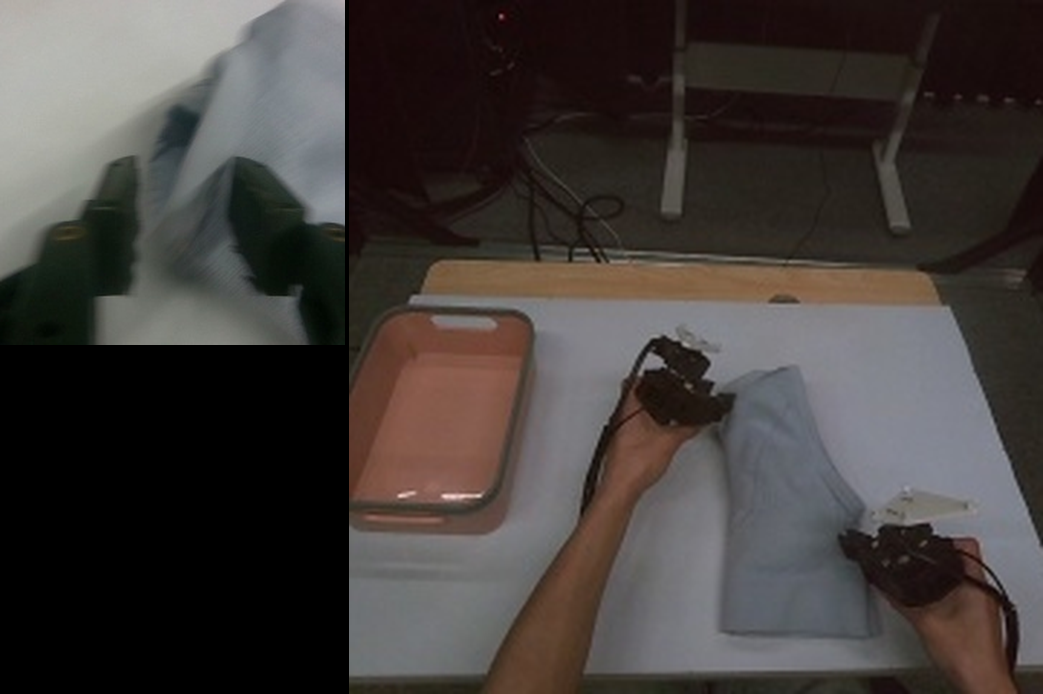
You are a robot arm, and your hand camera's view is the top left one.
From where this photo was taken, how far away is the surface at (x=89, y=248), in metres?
Roughly 0.068 m from the viewpoint.
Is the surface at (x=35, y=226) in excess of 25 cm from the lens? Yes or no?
No.
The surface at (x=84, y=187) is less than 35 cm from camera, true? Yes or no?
Yes.
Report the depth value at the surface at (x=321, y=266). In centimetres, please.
6.5 cm, roughly.
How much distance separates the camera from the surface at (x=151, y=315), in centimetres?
Maybe 13.8 cm.
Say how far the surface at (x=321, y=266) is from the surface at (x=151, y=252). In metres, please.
Around 0.092 m, point to point.
